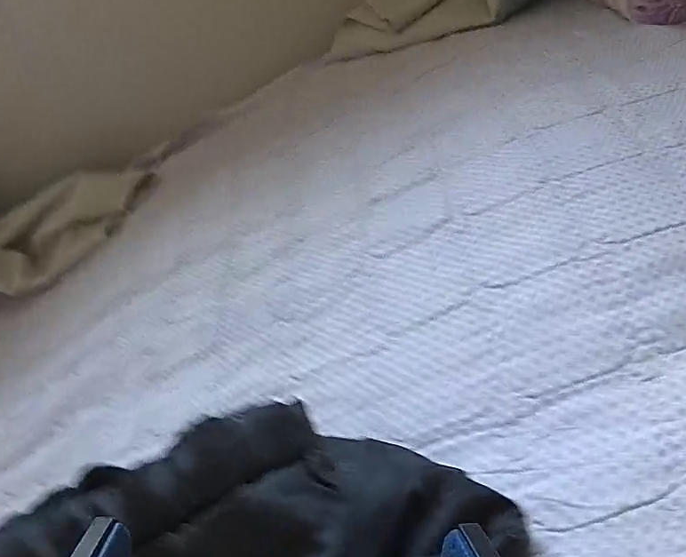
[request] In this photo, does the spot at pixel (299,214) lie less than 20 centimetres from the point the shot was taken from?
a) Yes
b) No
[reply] b)
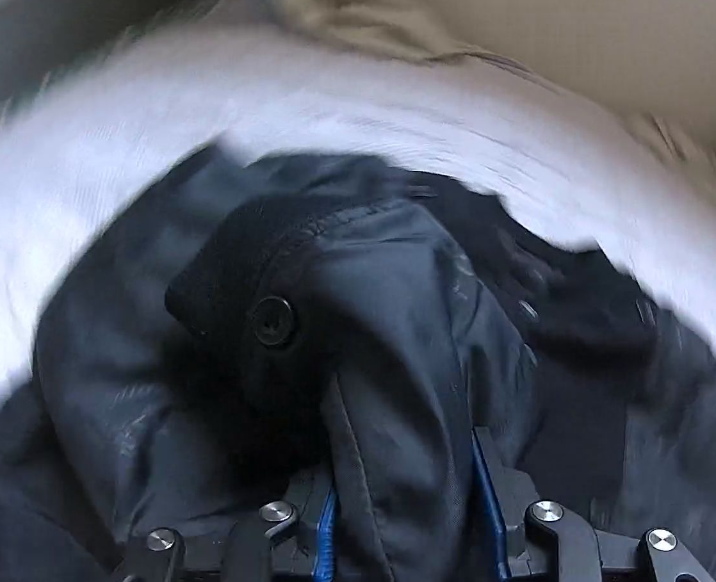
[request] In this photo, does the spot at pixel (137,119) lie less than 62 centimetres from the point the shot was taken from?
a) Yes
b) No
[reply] a)
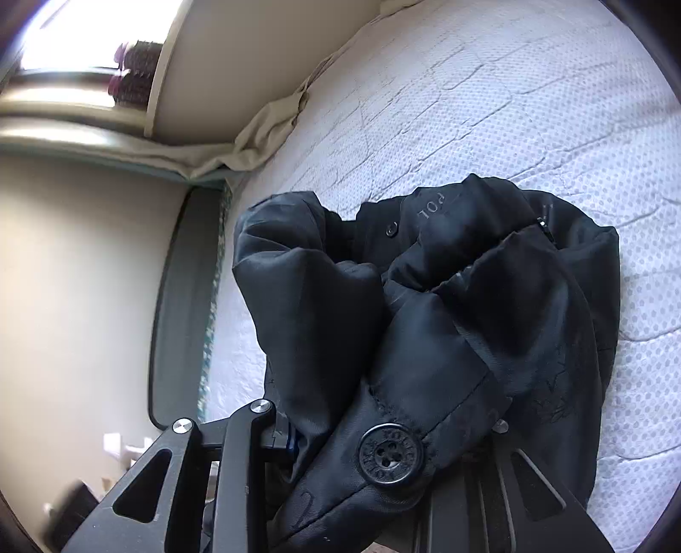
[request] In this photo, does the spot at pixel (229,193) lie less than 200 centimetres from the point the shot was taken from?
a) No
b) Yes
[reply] b)
